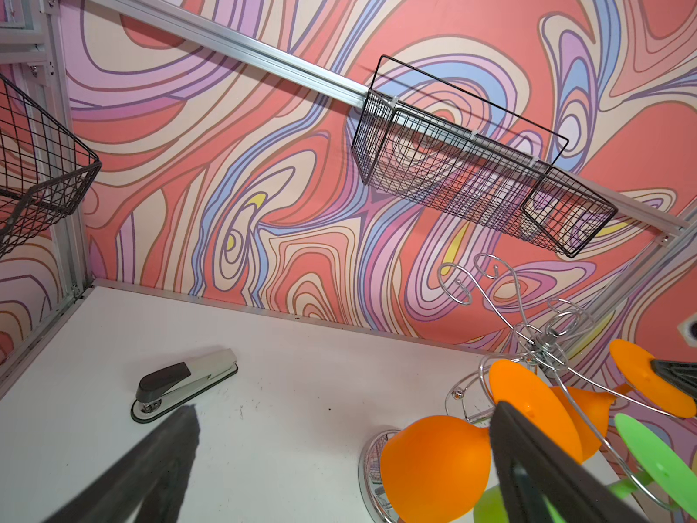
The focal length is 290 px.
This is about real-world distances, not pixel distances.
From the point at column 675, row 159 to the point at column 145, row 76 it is 0.987 m.
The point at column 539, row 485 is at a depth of 0.080 m.
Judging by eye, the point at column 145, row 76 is 0.423 m from the camera.
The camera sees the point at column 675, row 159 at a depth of 0.613 m.
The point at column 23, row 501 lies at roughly 0.314 m from the camera.
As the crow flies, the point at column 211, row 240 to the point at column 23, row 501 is 0.399 m.
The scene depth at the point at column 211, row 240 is 0.577 m.
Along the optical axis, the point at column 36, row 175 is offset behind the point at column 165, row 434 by 0.356 m.
